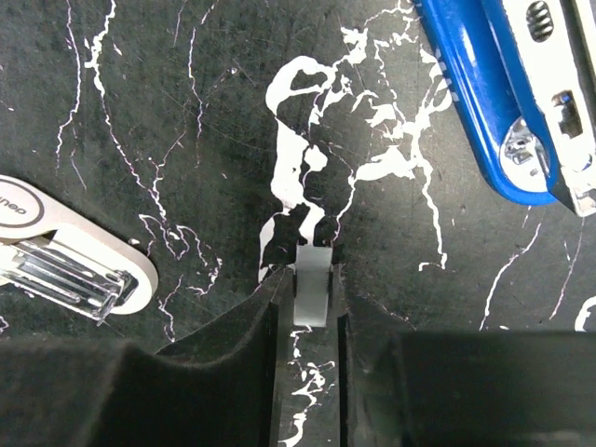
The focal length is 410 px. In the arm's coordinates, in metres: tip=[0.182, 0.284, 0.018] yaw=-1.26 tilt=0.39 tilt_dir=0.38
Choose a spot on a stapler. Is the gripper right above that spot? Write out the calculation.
Stapler: at (519, 55)
Going straight down, the gripper lands at: (311, 275)
Offset right in the picture ≈ 0.050 m
Offset up in the picture ≈ 0.077 m
Picture right, in the arm's axes = (cos(yaw), sin(yaw)) = (cos(-1.26), sin(-1.26)) = (0.306, -0.952)
Picture up, in the arm's axes = (-sin(yaw), cos(yaw)) = (0.952, 0.306)
Move = offset right × picture right + offset up × picture up = 0.050 × (0.306, -0.952) + 0.077 × (0.952, 0.306) = (0.089, -0.024) m
Goal = tip + move = (0.182, 0.284) + (0.089, -0.024) = (0.271, 0.260) m
Distance to move = √(0.089² + (-0.024)²) = 0.092 m
Lined up (within 0.02 m)? 0.092 ≥ 0.02, so no
